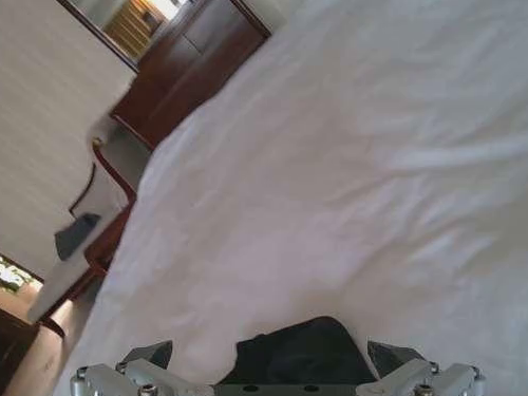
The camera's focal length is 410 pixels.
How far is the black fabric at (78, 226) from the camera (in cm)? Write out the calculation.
True span ≈ 42.4 cm
Opposite edges: (57, 250), (90, 213)
Span in the image = √((90 - 57)² + (250 - 213)²) = 50 px
Distance = focal length × true span / span in the image = 410 × 42.4 / 50 = 347.7 cm
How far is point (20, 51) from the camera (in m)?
2.957
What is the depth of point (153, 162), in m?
1.394
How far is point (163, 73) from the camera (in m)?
2.646
